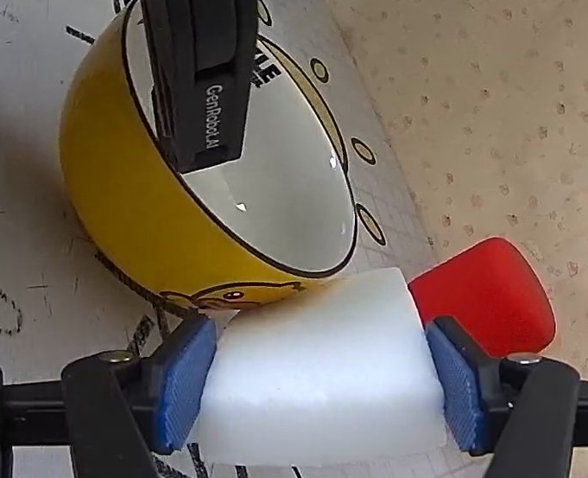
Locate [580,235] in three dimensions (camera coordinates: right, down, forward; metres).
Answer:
(0.213, 0.001, 0.449)

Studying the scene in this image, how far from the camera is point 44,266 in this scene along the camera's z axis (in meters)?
0.199

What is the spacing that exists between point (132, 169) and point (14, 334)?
6.2 centimetres

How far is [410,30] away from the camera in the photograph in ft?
1.864

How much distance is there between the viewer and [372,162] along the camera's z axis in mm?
501

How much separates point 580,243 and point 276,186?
291 millimetres

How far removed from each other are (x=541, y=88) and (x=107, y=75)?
1.335ft

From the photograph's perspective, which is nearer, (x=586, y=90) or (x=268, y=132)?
(x=268, y=132)

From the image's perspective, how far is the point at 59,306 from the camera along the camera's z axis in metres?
0.196

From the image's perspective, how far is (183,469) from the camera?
0.202 metres

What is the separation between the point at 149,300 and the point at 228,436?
0.114 m

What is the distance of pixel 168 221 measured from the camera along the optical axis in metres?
0.174

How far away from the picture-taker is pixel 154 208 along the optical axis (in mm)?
174

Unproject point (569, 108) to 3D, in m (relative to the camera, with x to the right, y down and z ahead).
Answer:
(0.216, -0.099, 0.465)

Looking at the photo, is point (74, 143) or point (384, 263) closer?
point (74, 143)

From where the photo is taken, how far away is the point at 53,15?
0.851 ft

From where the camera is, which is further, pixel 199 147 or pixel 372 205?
pixel 372 205
